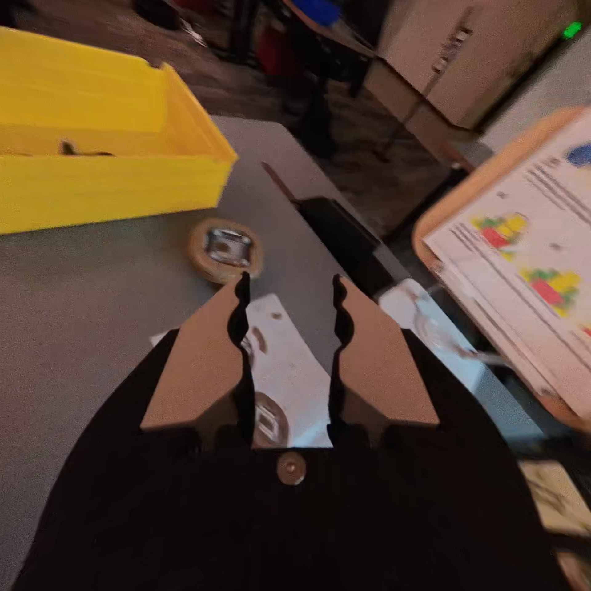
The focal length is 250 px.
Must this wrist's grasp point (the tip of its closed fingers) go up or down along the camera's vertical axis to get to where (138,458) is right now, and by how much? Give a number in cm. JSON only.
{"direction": "down", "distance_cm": 5.0}

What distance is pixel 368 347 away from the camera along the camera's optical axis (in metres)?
0.084

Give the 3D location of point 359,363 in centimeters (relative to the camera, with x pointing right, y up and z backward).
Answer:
(2.0, -2.1, -7.8)

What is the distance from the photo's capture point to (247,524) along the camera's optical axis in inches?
1.69

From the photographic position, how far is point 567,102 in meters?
2.806

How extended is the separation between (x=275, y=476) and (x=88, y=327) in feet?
0.991

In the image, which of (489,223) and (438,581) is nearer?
(438,581)

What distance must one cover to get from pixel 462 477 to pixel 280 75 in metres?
3.547

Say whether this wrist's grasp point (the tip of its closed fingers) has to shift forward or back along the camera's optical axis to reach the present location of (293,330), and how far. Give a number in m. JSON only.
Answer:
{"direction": "forward", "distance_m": 0.213}

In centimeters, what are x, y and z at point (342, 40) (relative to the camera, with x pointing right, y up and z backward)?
(32.7, 176.4, -171.7)

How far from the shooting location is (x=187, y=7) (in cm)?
258.5

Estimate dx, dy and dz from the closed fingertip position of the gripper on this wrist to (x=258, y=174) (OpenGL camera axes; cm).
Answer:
(-7.7, 24.3, -37.0)

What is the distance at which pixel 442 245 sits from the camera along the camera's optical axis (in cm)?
35.7

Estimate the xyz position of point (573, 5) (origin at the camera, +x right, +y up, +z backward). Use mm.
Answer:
(4936, 5155, -4401)

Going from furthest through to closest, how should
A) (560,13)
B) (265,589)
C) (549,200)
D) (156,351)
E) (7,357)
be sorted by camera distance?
(560,13), (549,200), (7,357), (156,351), (265,589)

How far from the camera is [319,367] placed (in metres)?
0.351

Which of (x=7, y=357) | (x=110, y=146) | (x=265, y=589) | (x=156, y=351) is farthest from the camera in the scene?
(x=110, y=146)

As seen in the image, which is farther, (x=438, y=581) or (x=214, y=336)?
(x=214, y=336)

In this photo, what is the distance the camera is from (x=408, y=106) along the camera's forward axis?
478.9 centimetres

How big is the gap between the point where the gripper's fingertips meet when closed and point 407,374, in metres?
0.094

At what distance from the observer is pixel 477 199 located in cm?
33.5

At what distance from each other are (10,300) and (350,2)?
321.5 centimetres

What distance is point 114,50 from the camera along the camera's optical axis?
1.705 metres

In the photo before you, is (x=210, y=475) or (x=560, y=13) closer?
(x=210, y=475)

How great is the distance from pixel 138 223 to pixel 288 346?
0.273 m

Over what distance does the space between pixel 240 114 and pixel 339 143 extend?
1060 mm

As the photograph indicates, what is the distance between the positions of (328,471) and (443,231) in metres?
0.390
